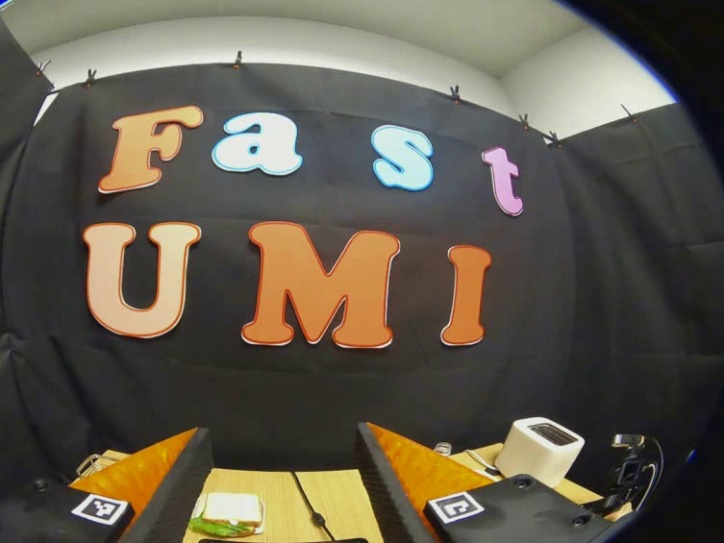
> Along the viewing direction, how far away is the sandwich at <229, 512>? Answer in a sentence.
The camera is separated from the sandwich at <229, 512> by 0.34 m.
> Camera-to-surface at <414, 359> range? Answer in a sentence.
Relative to the camera, the surface at <414, 359> sits at a depth of 0.74 m.
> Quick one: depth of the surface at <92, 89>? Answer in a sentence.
The surface at <92, 89> is at a depth of 0.51 m.
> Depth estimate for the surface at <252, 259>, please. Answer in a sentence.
From where the picture was taken, the surface at <252, 259> is about 0.62 m away.
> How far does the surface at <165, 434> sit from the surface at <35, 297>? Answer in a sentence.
The surface at <35, 297> and the surface at <165, 434> are 0.54 m apart.
